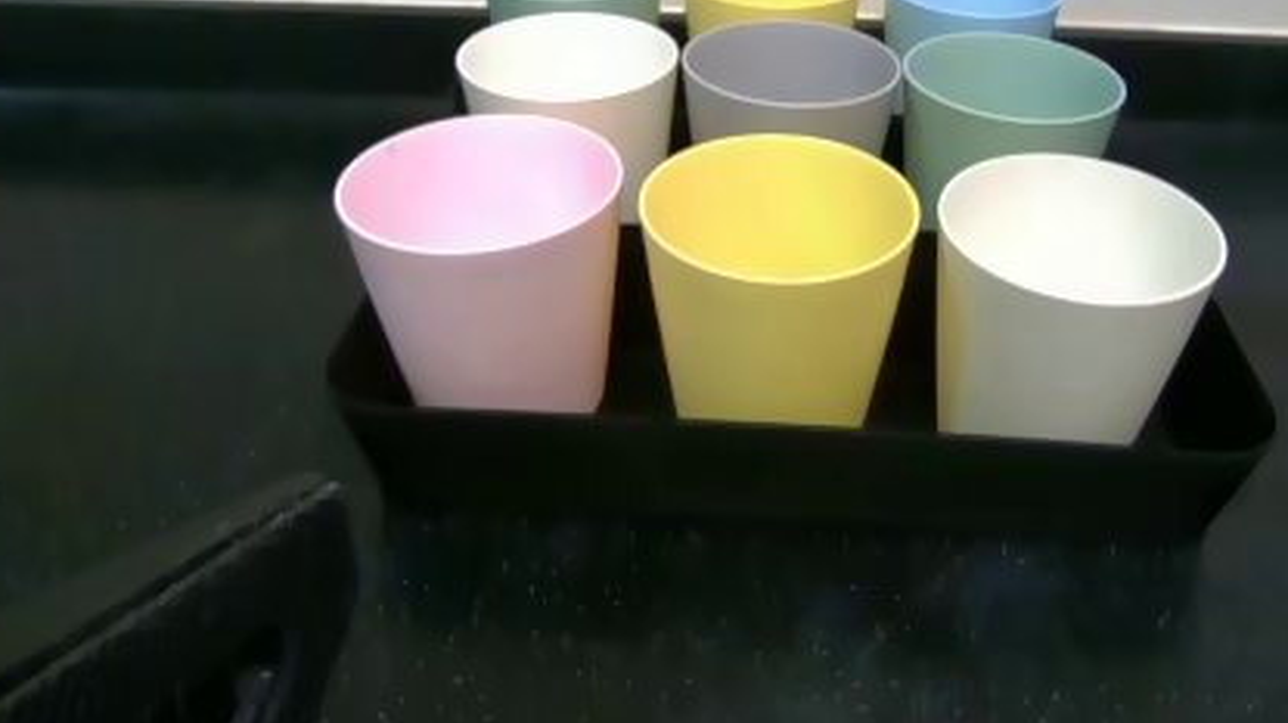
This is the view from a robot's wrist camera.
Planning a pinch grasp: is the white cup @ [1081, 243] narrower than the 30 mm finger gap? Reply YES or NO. NO
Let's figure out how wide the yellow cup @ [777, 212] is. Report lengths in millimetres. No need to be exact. 64 mm
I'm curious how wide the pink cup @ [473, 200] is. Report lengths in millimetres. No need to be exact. 66 mm
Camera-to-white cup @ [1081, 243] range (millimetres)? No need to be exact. 298 mm
